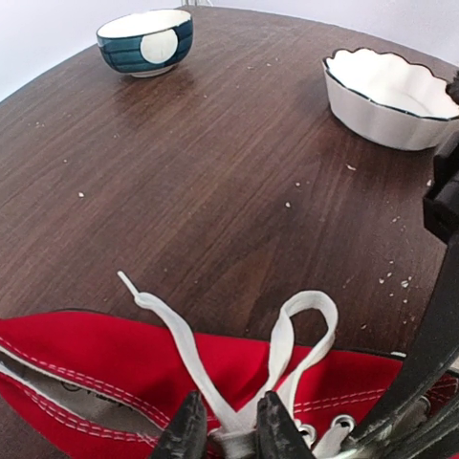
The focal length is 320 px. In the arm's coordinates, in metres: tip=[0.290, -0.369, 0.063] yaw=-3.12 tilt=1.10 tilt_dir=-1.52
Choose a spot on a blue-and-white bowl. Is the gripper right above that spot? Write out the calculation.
Blue-and-white bowl: pixel (141, 45)
Spot straight below the gripper: (231, 407)
Offset right in the picture ≈ -0.092 m
Offset up in the picture ≈ 0.312 m
Picture right, in the arm's axes = (cos(yaw), sin(yaw)) = (cos(-3.12), sin(-3.12)) = (-1.000, -0.022)
Picture up, in the arm's axes = (-sin(yaw), cos(yaw)) = (0.022, -1.000)
Move = offset right × picture right + offset up × picture up = -0.092 × (-1.000, -0.022) + 0.312 × (0.022, -1.000) = (0.099, -0.310) m
Target = tip + move = (0.290, -0.369) + (0.099, -0.310) = (0.389, -0.679) m
Distance to move = √(0.099² + (-0.310)²) = 0.325 m
Lined up (within 0.02 m)? 0.325 ≥ 0.02, so no
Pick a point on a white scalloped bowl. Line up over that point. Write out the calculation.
White scalloped bowl: pixel (404, 99)
Spot straight below the gripper: (231, 407)
Offset right in the picture ≈ 0.181 m
Offset up in the picture ≈ 0.277 m
Picture right, in the arm's axes = (cos(yaw), sin(yaw)) = (cos(-3.12), sin(-3.12)) = (-1.000, -0.022)
Picture up, in the arm's axes = (-sin(yaw), cos(yaw)) = (0.022, -1.000)
Move = offset right × picture right + offset up × picture up = 0.181 × (-1.000, -0.022) + 0.277 × (0.022, -1.000) = (-0.175, -0.281) m
Target = tip + move = (0.290, -0.369) + (-0.175, -0.281) = (0.115, -0.650) m
Distance to move = √((-0.175)² + (-0.281)²) = 0.331 m
Lined up before the move (within 0.02 m)? 0.331 ≥ 0.02, so no
